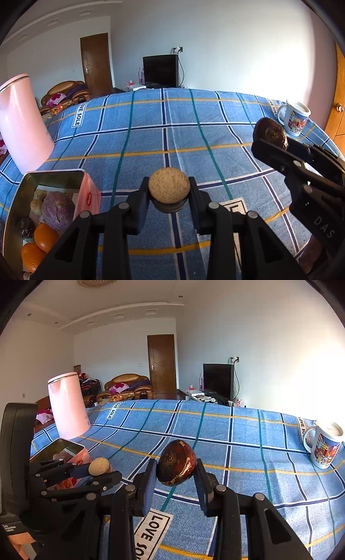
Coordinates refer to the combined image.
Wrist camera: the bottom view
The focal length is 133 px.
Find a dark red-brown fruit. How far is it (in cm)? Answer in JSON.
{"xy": [177, 462], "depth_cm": 10.5}
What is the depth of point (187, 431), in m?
0.326
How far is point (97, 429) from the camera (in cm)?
39.8
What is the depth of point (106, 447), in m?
0.299
